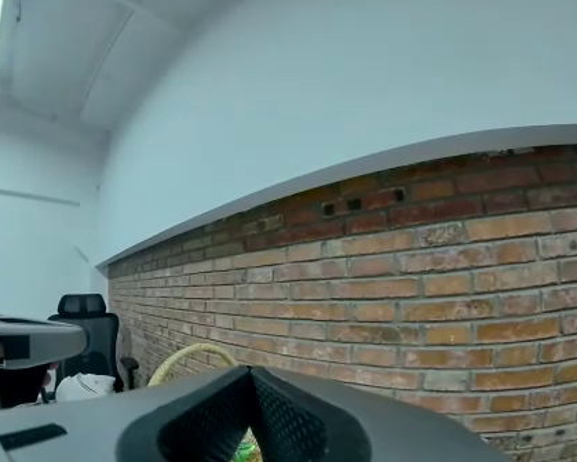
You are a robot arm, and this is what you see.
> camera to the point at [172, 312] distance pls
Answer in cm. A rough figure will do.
about 92 cm
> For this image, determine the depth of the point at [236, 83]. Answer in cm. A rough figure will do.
about 74 cm
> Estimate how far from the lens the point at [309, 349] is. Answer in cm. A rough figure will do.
about 56 cm
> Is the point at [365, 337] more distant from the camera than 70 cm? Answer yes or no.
no
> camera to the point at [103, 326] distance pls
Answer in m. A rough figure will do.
about 1.01 m
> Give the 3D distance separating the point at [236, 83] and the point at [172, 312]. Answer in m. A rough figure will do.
about 1.10 m
